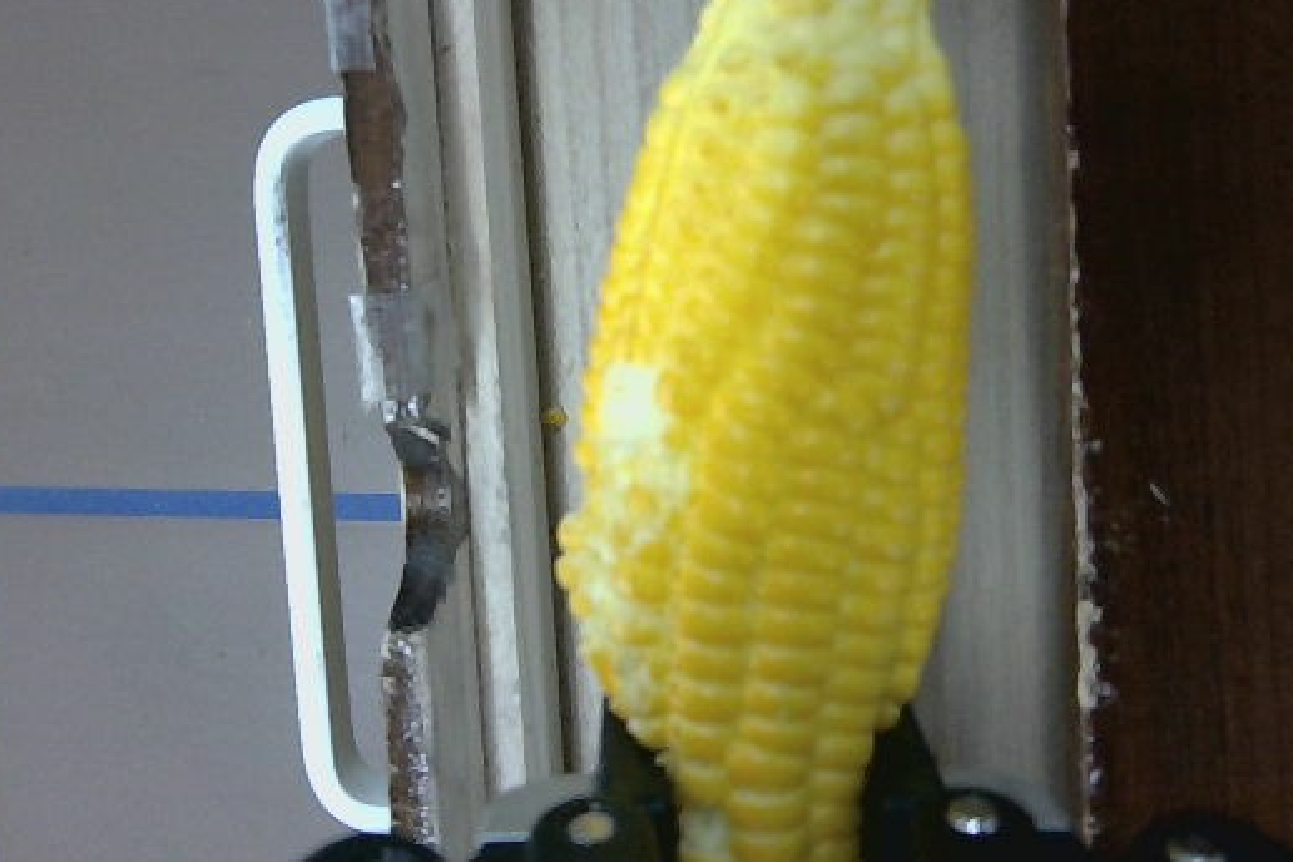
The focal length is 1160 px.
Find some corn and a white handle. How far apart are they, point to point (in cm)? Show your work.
Corn: pixel (758, 542), depth ≈ 11.4 cm
White handle: pixel (344, 780), depth ≈ 26.8 cm
Offset across the image ≈ 11.9 cm
Depth offset = 26.8 - 11.4 = 15.4 cm
Total distance = √(offset across the image² + depth offset²) = √(11.9² + 15.4²) = 19.5 cm
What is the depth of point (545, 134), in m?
0.280
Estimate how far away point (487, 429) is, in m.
0.247
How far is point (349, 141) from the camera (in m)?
0.214
